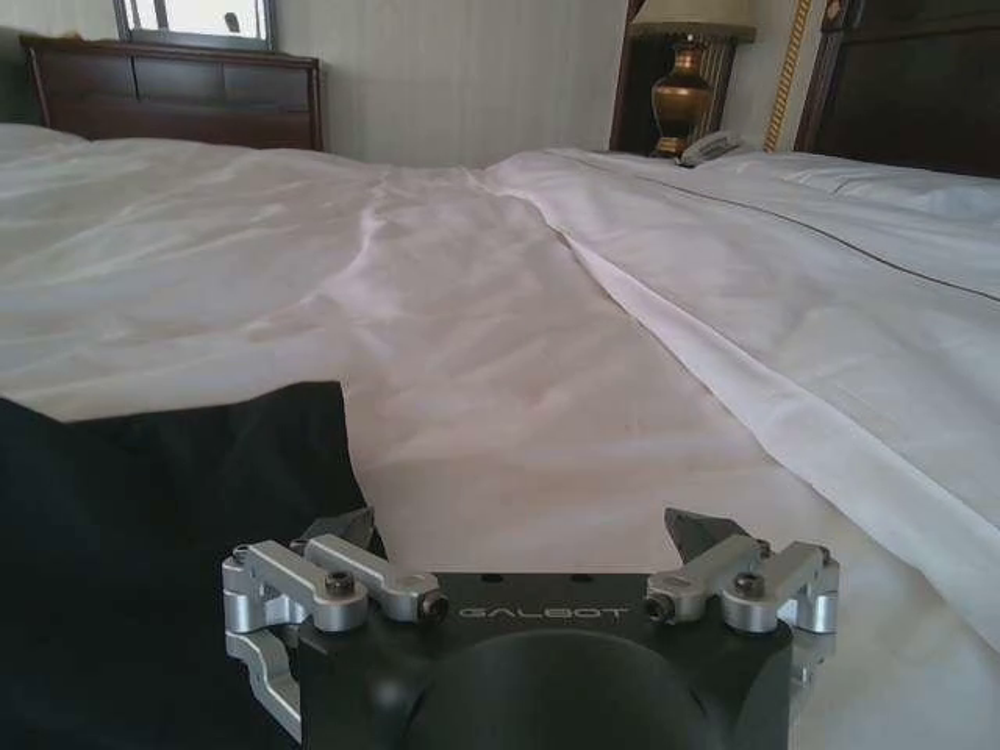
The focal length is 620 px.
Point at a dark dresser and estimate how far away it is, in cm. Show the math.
Position in the image: (102, 89)
Edges: (35, 85), (320, 102)
Span in the image = sqrt((320 - 35)^2 + (102 - 85)^2) = 286 px
True span: about 114.5 cm
Depth = focal length * true span / span in the image = 620 * 114.5 / 286 = 248.2 cm
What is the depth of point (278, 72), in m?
2.632
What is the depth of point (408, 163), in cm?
332.7
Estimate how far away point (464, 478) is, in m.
0.283
